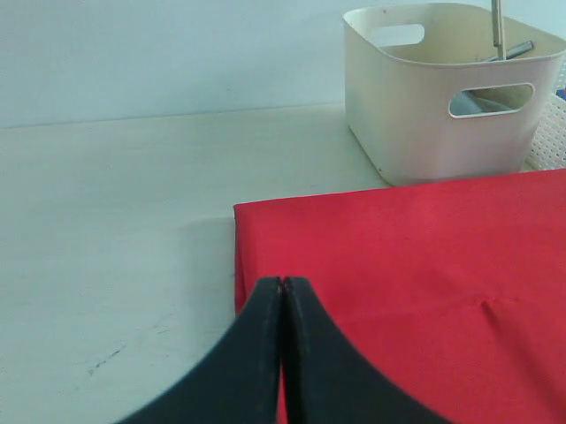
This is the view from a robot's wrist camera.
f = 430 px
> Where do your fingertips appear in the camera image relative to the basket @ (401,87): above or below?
In the camera image, the fingertips are below the basket @ (401,87).
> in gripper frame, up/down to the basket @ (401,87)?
Move 2.0 cm up.
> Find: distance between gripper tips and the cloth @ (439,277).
The gap is 26.9 cm.
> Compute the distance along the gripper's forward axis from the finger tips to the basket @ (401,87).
Looks like 31.6 cm.
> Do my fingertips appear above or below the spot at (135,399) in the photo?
In the photo, the fingertips are above the spot at (135,399).
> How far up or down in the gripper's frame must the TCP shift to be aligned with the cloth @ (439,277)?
It's 11.7 cm down in the gripper's frame.
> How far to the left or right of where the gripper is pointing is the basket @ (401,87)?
Close to 11.1 cm right.
